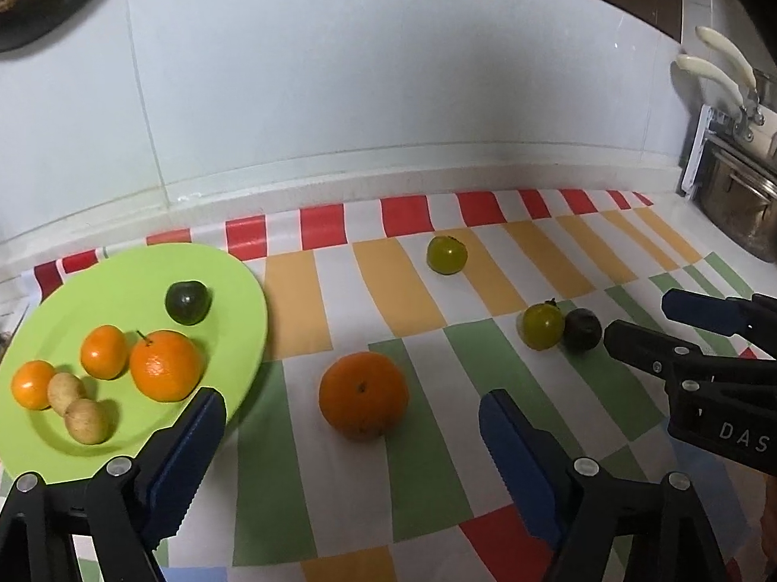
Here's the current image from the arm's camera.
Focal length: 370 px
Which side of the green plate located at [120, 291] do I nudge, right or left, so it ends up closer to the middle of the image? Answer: left
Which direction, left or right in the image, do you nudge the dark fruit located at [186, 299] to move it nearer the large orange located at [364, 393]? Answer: right
